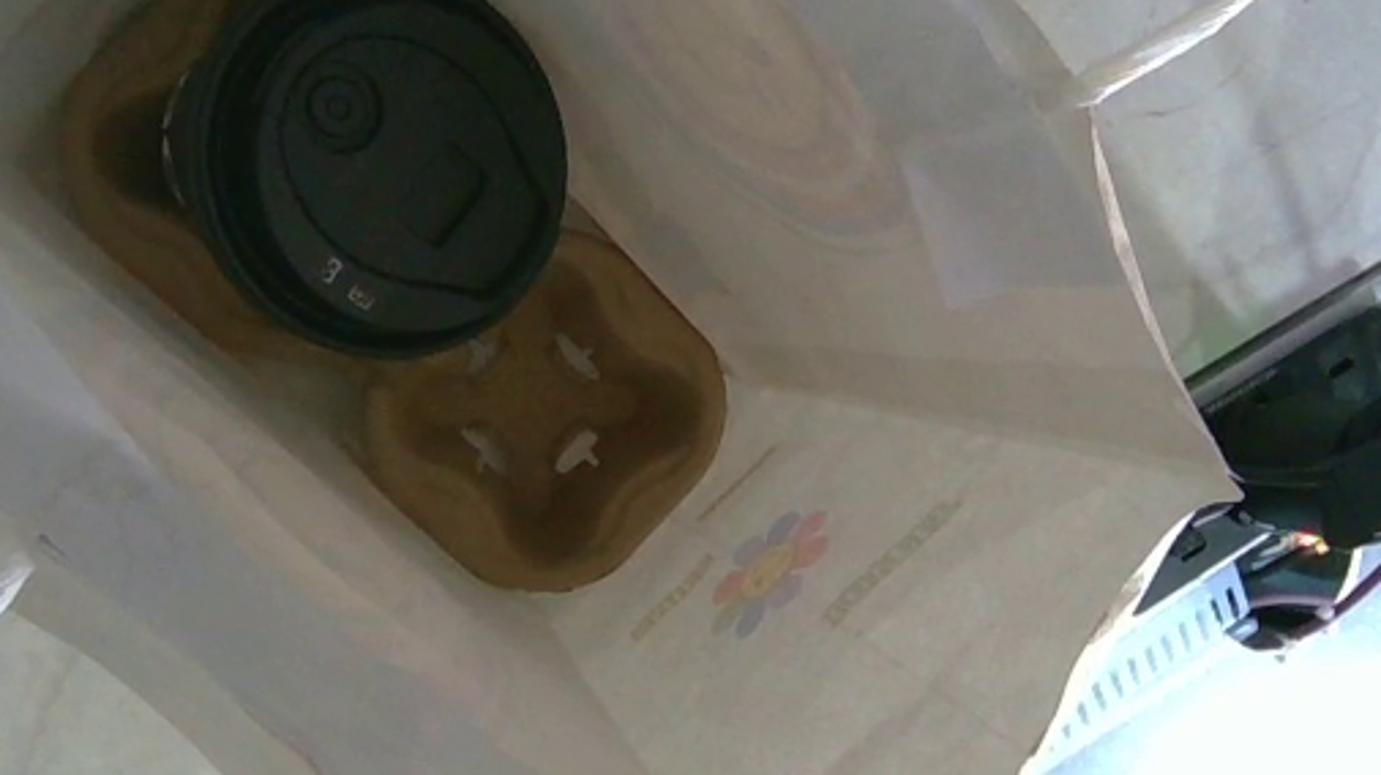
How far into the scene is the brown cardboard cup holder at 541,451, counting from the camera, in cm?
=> 39 centimeters
